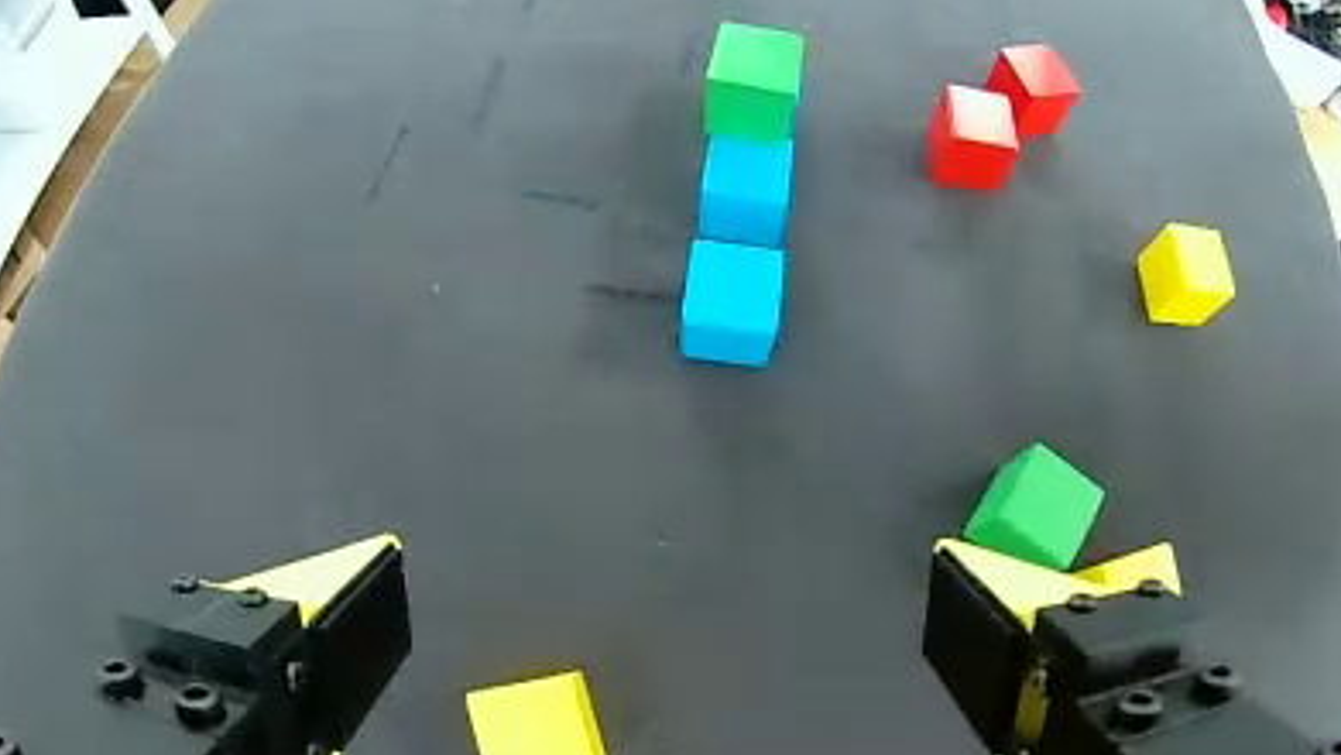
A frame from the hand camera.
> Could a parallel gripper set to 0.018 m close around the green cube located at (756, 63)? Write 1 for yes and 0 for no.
0
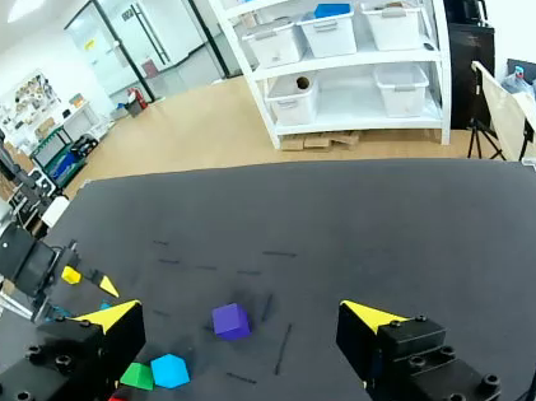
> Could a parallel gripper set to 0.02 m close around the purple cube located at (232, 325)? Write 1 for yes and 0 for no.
0
